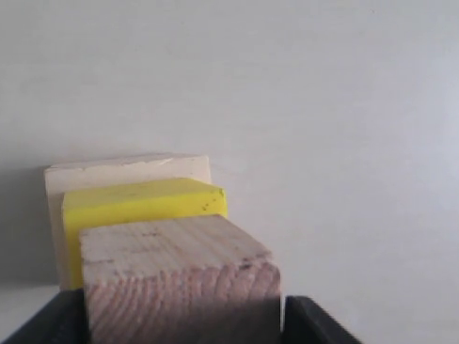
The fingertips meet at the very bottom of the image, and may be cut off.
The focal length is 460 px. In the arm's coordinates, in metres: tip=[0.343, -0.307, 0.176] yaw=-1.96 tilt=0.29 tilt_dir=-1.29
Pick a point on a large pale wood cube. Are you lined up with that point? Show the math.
Large pale wood cube: at (182, 291)
Where the gripper would land: (190, 328)
Gap right in the picture: about -0.005 m
Gap up in the picture: about 0.015 m
Picture right, in the arm's axes = (cos(yaw), sin(yaw)) = (cos(-1.96), sin(-1.96)) = (-0.379, -0.925)
Picture up, in the arm's axes = (-sin(yaw), cos(yaw)) = (0.925, -0.379)
Move = gap right * picture right + gap up * picture up = -0.005 * (-0.379, -0.925) + 0.015 * (0.925, -0.379) = (0.016, -0.001) m
New position = tip + move = (0.343, -0.307) + (0.016, -0.001) = (0.359, -0.308) m
Distance to move = sqrt(0.016^2 + (-0.001)^2) = 0.016 m
Lined up (within 0.02 m)? 0.016 < 0.02, so yes
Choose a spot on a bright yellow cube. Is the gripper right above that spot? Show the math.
Bright yellow cube: at (172, 197)
Where the gripper would land: (190, 328)
Gap right in the picture: about 0.007 m (measured in the arm's xy plane; from this camera angle, the point appears left of the landing spot)
Gap up in the picture: about 0.026 m
Picture right, in the arm's axes = (cos(yaw), sin(yaw)) = (cos(-1.96), sin(-1.96)) = (-0.379, -0.925)
Picture up, in the arm's axes = (-sin(yaw), cos(yaw)) = (0.925, -0.379)
Move = gap right * picture right + gap up * picture up = 0.007 * (-0.379, -0.925) + 0.026 * (0.925, -0.379) = (0.021, -0.016) m
New position = tip + move = (0.343, -0.307) + (0.021, -0.016) = (0.364, -0.323) m
Distance to move = sqrt(0.021^2 + (-0.016)^2) = 0.026 m
Lined up (within 0.02 m)? 0.026 >= 0.02, so no
